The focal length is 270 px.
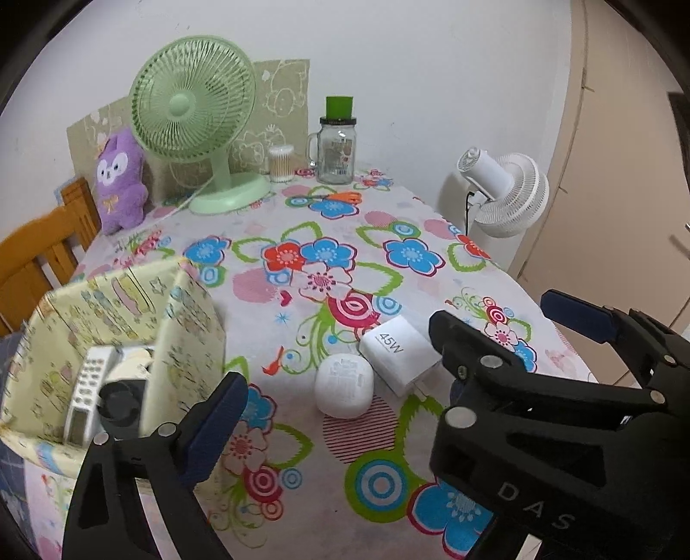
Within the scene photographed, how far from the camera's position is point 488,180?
0.59 metres

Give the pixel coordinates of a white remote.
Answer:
(88, 394)

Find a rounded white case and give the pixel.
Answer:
(343, 384)

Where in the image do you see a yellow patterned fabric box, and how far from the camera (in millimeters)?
[129, 327], 181 millimeters

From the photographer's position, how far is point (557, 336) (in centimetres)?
25.1

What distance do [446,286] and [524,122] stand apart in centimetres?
92.7

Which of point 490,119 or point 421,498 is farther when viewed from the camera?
point 490,119

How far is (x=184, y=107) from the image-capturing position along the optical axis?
23.8cm

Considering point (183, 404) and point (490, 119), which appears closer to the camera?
point (183, 404)

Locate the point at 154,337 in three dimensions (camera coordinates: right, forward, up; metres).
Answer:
(-0.180, 0.197, -0.034)

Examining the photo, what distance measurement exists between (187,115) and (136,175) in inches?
8.99

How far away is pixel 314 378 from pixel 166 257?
29.2 cm

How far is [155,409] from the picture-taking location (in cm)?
9.2

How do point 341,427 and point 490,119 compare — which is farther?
point 490,119

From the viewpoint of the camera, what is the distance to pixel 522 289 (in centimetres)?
30.7

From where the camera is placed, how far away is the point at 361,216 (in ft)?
1.34

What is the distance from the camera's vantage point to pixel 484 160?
1.824 ft

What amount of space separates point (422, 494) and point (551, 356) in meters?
0.21

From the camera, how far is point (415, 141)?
634 mm

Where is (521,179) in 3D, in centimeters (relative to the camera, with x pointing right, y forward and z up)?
(48.7, 56.7, 34.1)
